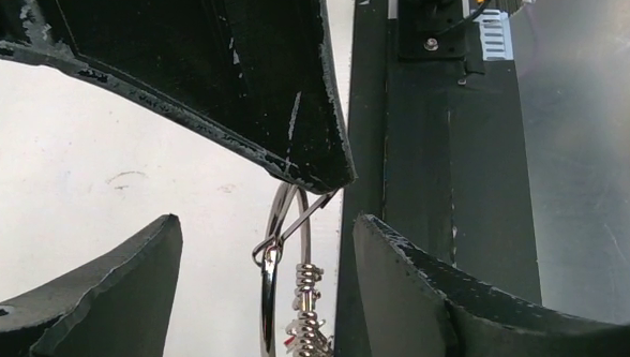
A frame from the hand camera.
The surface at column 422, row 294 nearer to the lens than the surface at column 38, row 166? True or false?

true

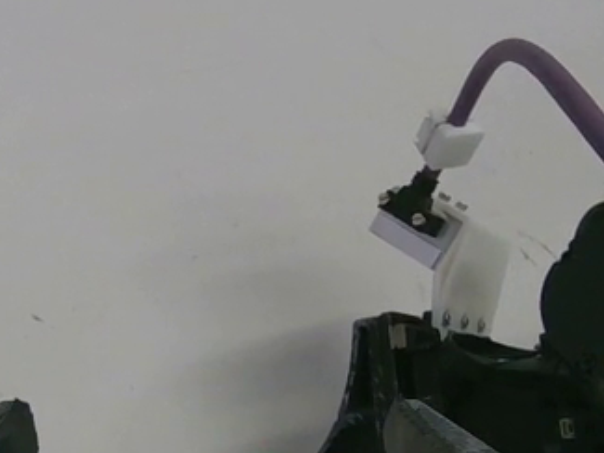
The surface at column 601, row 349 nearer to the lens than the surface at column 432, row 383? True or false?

true

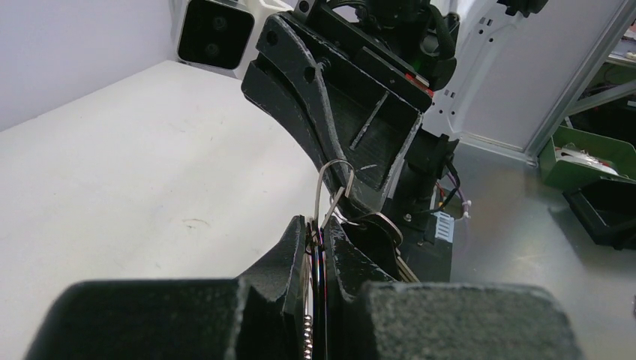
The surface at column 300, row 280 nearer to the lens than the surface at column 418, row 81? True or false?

true

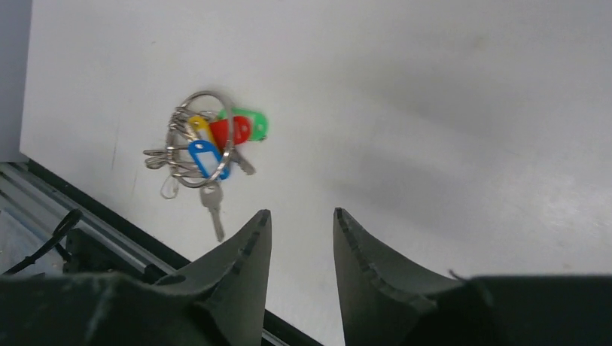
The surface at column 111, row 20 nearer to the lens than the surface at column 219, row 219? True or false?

false

